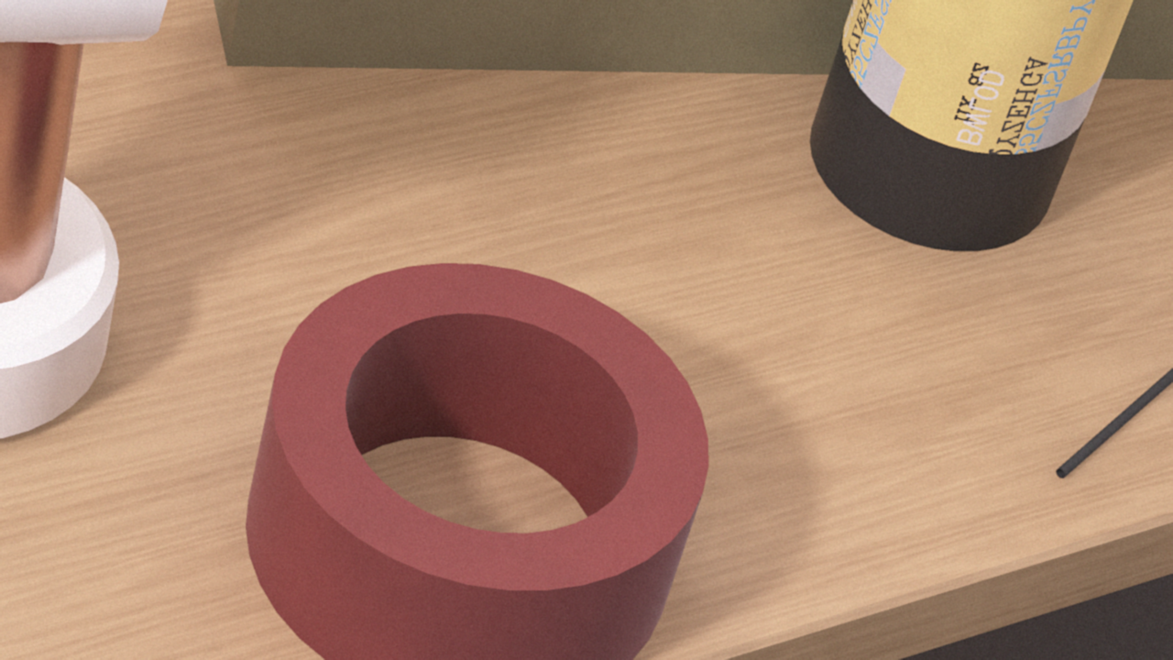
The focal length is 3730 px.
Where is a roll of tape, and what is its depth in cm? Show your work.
Location: (504, 393)
Edges: (256, 461), (707, 461)
Apparent span = 707 − 256 = 451 px
Physical span ≈ 11.5 cm
Distance from the camera = focal length × physical span ÷ apparent span = 3730 × 11.5 ÷ 451 = 95.1 cm
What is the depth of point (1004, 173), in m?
1.086
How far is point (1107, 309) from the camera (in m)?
1.102
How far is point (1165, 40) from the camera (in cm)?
117.1
